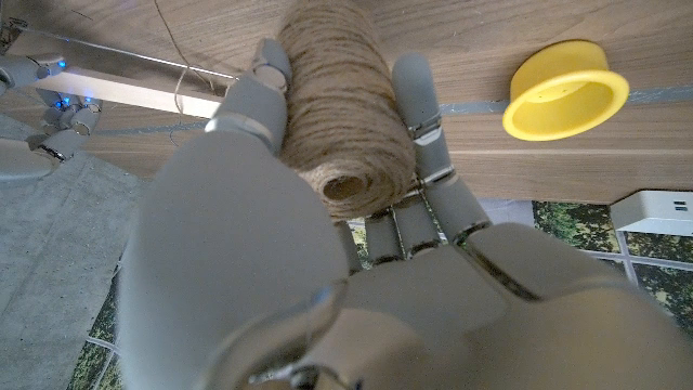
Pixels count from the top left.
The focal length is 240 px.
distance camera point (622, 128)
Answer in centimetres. Point (622, 128) sits about 28.7 cm away.
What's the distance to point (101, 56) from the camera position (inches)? I'd say 13.5 in.
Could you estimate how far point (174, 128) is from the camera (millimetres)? The camera is 494 mm from point (174, 128).
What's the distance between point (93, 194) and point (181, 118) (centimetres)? I get 60.0 cm.
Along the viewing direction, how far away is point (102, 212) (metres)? That's 0.795 m.
